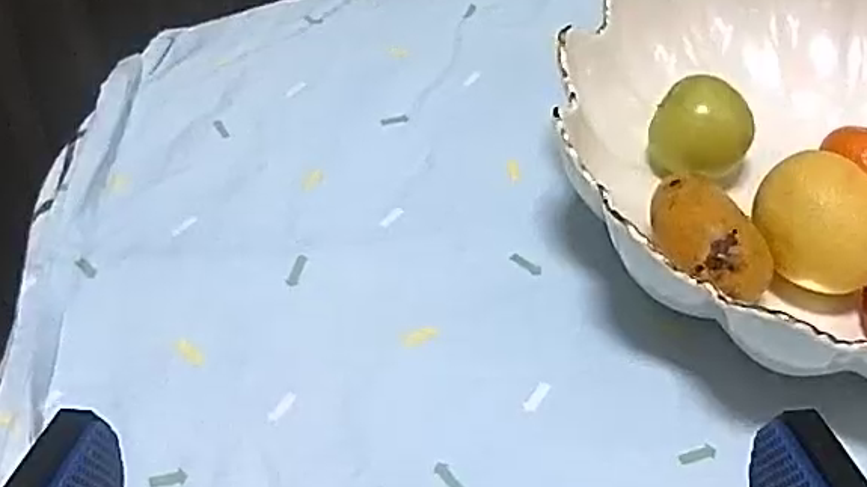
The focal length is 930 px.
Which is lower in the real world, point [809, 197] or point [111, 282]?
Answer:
Point [111, 282].
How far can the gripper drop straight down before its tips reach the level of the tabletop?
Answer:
Approx. 17 cm.
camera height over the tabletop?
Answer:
Approx. 28 cm.
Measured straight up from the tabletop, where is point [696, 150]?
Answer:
Approx. 3 cm.
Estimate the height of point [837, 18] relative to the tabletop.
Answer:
Approx. 4 cm.
